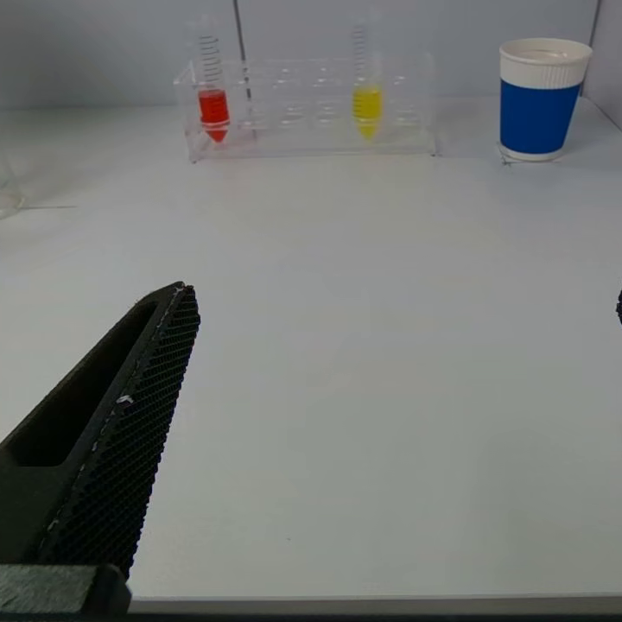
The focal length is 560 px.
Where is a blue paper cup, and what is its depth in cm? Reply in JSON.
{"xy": [543, 63], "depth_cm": 45.6}
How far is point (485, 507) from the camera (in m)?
0.243
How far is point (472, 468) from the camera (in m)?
0.259
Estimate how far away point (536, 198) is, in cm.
46.8
